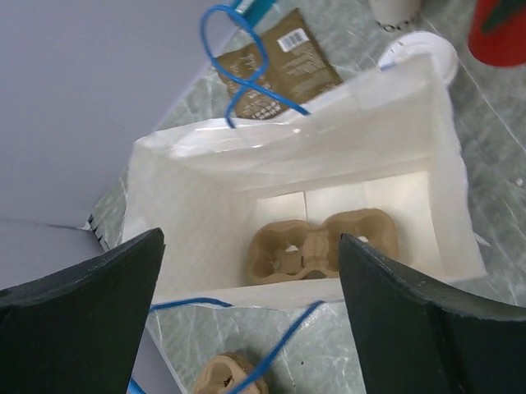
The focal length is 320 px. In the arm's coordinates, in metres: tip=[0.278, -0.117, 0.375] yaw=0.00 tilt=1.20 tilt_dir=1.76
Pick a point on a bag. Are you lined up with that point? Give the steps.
Bag: at (376, 145)
Where the gripper would land if lowered vertically: (365, 274)
Gap right in the image ≈ 0.042 m
Gap up in the image ≈ 0.132 m
Image right, in the arm's axes = (cos(yaw), sin(yaw)) = (cos(0.00), sin(0.00)) = (1.000, 0.000)
Image up, in the arm's axes = (-sin(yaw), cos(yaw)) = (0.000, 1.000)
Move = gap right × image right + gap up × image up = 0.042 × (1.000, 0.000) + 0.132 × (0.000, 1.000) = (0.042, 0.132) m
Goal = tip + move = (0.278, -0.117) + (0.042, 0.132) = (0.320, 0.015) m
Distance to move = √(0.042² + 0.132²) = 0.139 m
Lined up (within 0.02 m)? 0.139 ≥ 0.02, so no
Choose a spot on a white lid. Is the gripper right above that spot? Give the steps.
White lid: at (417, 43)
Where the gripper would land if lowered vertically: (365, 274)
Gap right in the image ≈ 0.097 m
Gap up in the image ≈ 0.264 m
Image right, in the arm's axes = (cos(yaw), sin(yaw)) = (cos(0.00), sin(0.00)) = (1.000, 0.000)
Image up, in the arm's axes = (-sin(yaw), cos(yaw)) = (0.000, 1.000)
Move = gap right × image right + gap up × image up = 0.097 × (1.000, 0.000) + 0.264 × (0.000, 1.000) = (0.097, 0.264) m
Goal = tip + move = (0.278, -0.117) + (0.097, 0.264) = (0.375, 0.147) m
Distance to move = √(0.097² + 0.264²) = 0.281 m
Lined up (within 0.02 m)? 0.281 ≥ 0.02, so no
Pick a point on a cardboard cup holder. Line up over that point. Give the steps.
Cardboard cup holder: at (291, 249)
Where the gripper would land if lowered vertically: (365, 274)
Gap right in the image ≈ -0.112 m
Gap up in the image ≈ 0.040 m
Image right, in the arm's axes = (cos(yaw), sin(yaw)) = (cos(0.00), sin(0.00)) = (1.000, 0.000)
Image up, in the arm's axes = (-sin(yaw), cos(yaw)) = (0.000, 1.000)
Move = gap right × image right + gap up × image up = -0.112 × (1.000, 0.000) + 0.040 × (0.000, 1.000) = (-0.112, 0.040) m
Goal = tip + move = (0.278, -0.117) + (-0.112, 0.040) = (0.166, -0.077) m
Distance to move = √((-0.112)² + 0.040²) = 0.119 m
Lined up before the move (within 0.02 m)? 0.119 ≥ 0.02, so no
